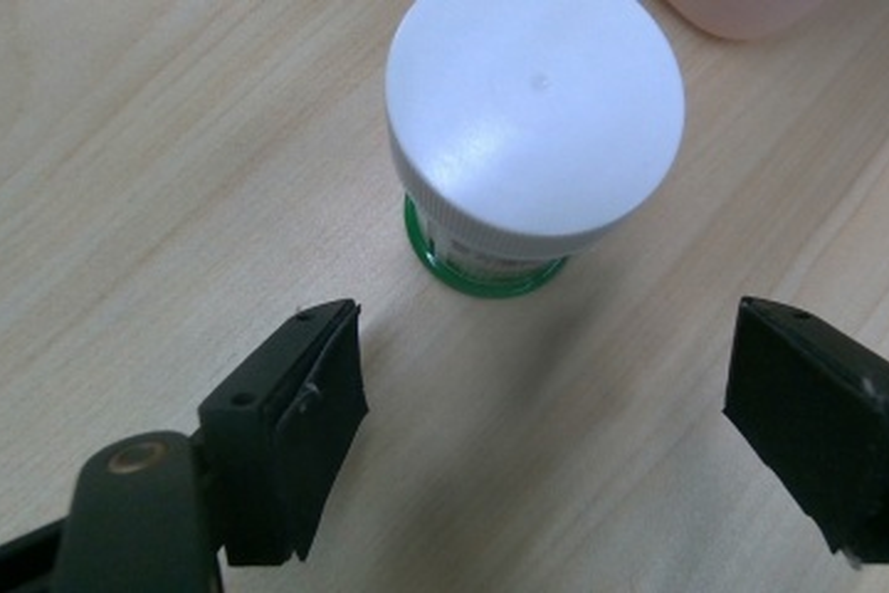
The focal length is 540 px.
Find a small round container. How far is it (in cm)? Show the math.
Location: (534, 85)
Edge pixels: (393, 148), (675, 148)
Size in pixels = 675 - 393 = 282 px
Real size ≈ 3.8 cm
Distance = focal length × real size / size in pixels = 540 × 3.8 / 282 = 7.3 cm
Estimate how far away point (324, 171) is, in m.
0.12
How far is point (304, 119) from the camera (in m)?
0.12
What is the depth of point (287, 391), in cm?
6.9
